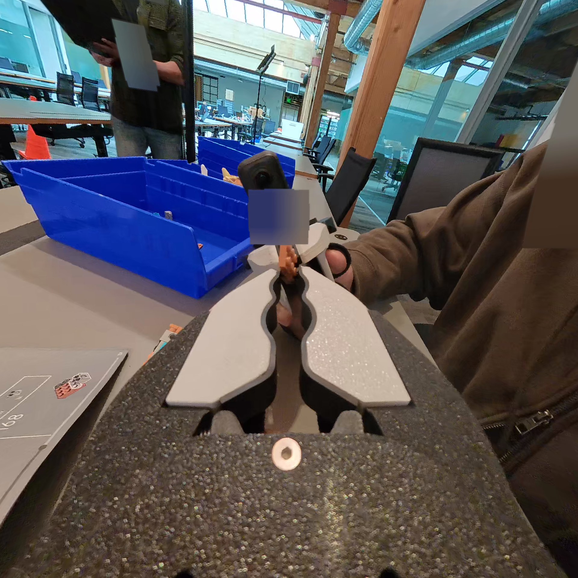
Please determine how far apart the spot at column 329, row 57 and the spot at column 377, row 378 are. (Unit: feet) No need to be exact.
21 feet.

Does the spot at column 31, row 501 or the spot at column 190, row 528 sit farther from the camera?
The spot at column 31, row 501.

Determine whether the spot at column 451, row 29 is positioned at a distance of less than 20 feet from the camera.
Yes.

Would you say the spot at column 329, row 57 or the spot at column 377, row 378 is farther from the camera?
The spot at column 329, row 57.

Estimate the camera's range to the spot at column 327, row 37. (Unit: feet) No need to be exact.
14 feet.

What's the z-distance of the spot at column 577, row 23 from the camera in feet? No need to be exact.
8 feet.

Estimate the distance that separates the spot at column 31, row 501 and the spot at column 577, row 23. (Unit: feet) No need to be exact.
16 feet.

